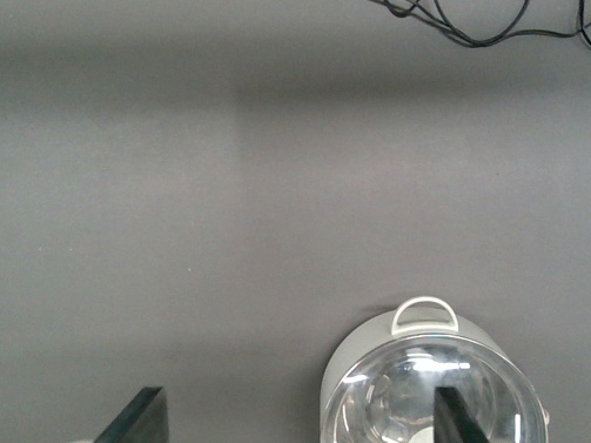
Is it more than 100 cm from the camera to the big pot at (384,408)? (yes/no)
Answer:
No
